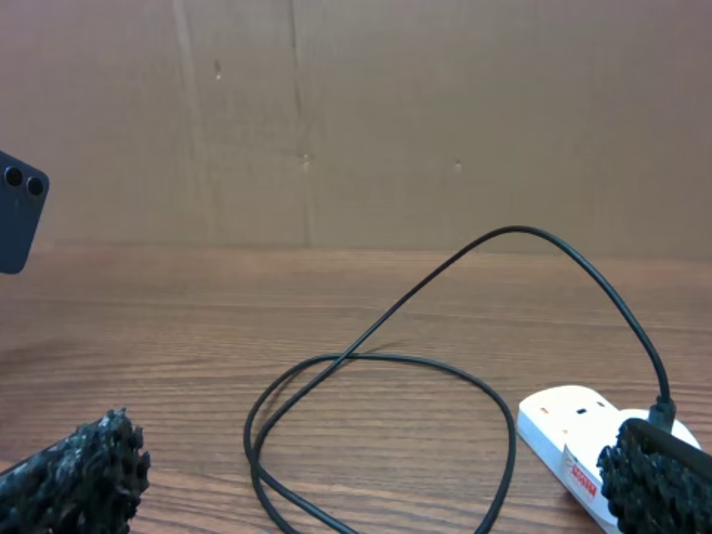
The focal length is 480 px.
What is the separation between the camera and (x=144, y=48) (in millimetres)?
588

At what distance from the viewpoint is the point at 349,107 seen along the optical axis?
57.5cm

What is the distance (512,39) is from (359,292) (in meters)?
0.324

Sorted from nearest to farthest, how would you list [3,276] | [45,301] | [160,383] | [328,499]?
[328,499]
[160,383]
[45,301]
[3,276]

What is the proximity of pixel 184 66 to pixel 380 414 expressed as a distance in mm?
476

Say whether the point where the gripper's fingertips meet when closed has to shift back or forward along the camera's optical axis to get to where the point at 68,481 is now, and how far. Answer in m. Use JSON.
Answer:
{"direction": "back", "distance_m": 0.020}

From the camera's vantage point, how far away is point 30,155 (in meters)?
0.676

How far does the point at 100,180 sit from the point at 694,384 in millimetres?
723

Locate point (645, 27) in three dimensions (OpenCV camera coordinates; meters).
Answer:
(0.305, -0.252, 0.484)

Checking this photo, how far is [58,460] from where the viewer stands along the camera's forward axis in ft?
0.243

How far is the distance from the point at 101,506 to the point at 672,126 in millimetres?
624

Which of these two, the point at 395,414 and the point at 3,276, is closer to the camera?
the point at 395,414

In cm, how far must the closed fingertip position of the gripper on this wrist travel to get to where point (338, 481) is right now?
23.8

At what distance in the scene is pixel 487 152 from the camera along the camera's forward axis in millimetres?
567

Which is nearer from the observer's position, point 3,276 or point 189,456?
point 189,456

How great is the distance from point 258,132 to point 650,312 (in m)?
0.489

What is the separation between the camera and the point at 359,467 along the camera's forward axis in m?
0.317

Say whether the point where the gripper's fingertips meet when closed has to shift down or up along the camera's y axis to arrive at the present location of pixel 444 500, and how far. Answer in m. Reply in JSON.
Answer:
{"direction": "down", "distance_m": 0.108}

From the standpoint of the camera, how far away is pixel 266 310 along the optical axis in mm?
510

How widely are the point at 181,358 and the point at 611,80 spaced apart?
528 millimetres

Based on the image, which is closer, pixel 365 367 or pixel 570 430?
pixel 570 430

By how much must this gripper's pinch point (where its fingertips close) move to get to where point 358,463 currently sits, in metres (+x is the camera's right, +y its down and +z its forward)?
(-0.003, 0.097, 0.226)

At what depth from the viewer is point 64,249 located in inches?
27.11

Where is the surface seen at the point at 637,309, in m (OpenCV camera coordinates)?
(0.287, 0.043, 0.473)

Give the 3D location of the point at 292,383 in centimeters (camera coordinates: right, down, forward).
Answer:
(-5.1, 9.6, 40.1)

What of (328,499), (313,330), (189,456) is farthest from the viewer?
(313,330)

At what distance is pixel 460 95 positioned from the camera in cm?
54.7
